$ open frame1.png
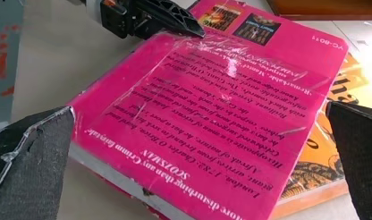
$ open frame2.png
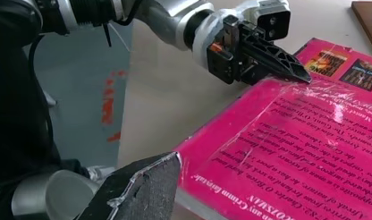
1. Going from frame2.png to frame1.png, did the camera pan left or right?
right
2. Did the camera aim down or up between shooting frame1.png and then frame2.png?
up
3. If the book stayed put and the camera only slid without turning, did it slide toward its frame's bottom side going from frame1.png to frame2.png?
no
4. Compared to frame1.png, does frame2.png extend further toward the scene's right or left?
left
